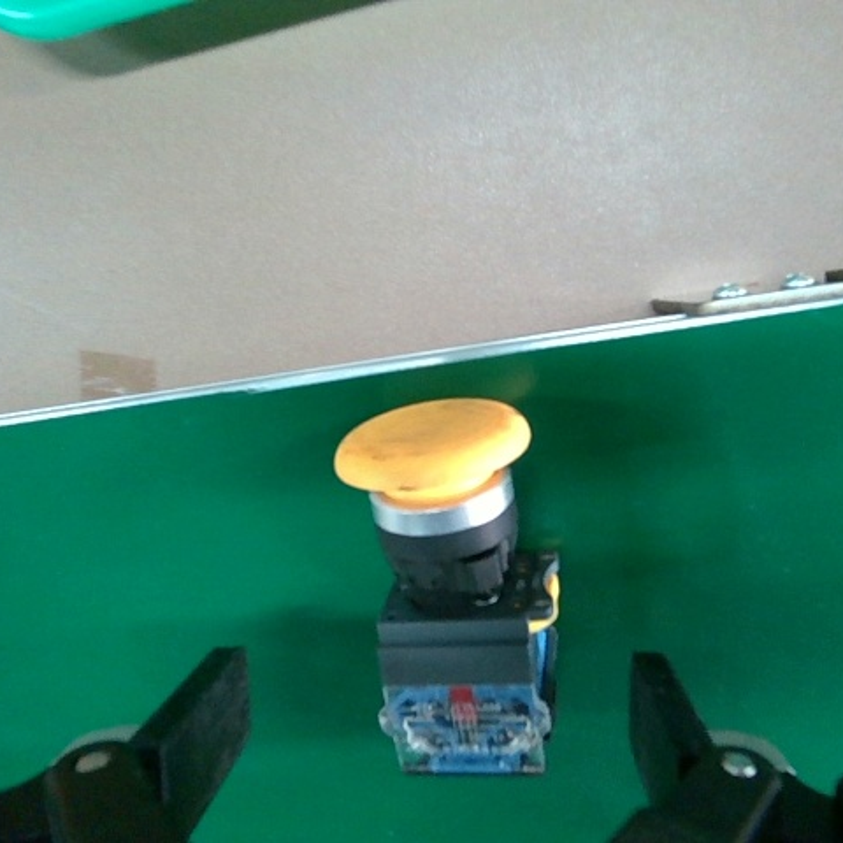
In the wrist view, the vertical jog that puts the tool tip in line with the yellow button at pixel 434,452 is 2 in up.
Seen from the wrist camera, the green tray at pixel 789,501 is offset from the fingertips by 3 in right.
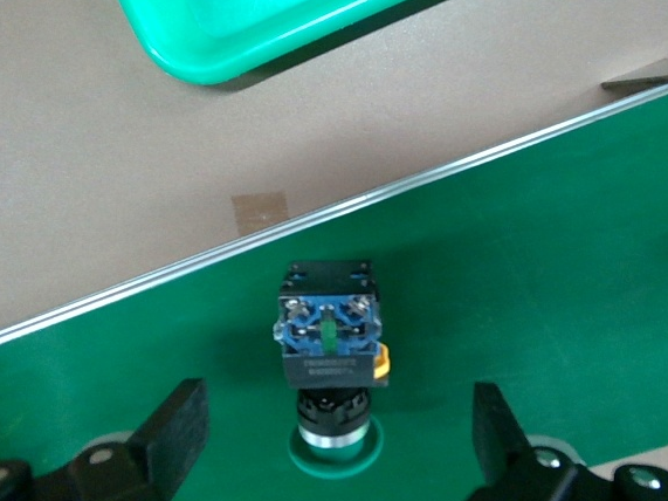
In the wrist view, the vertical jog that puts the tool tip in line with the green tray at pixel 214,13 is 6 in up.
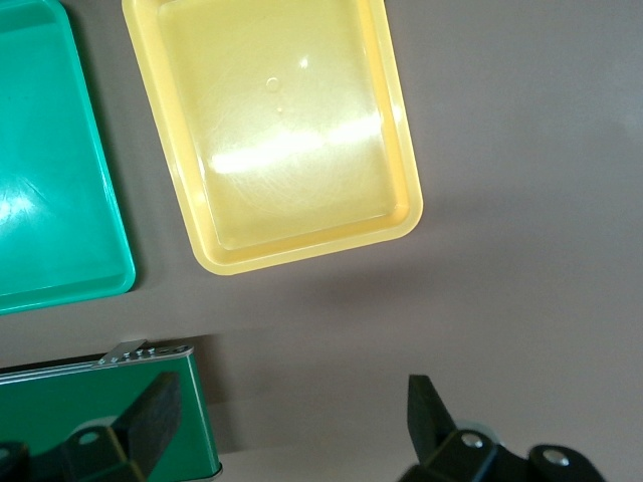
In the wrist view, the vertical jog that puts the tool tip in line with the shallow yellow plastic tray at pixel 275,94 is 8 in up.
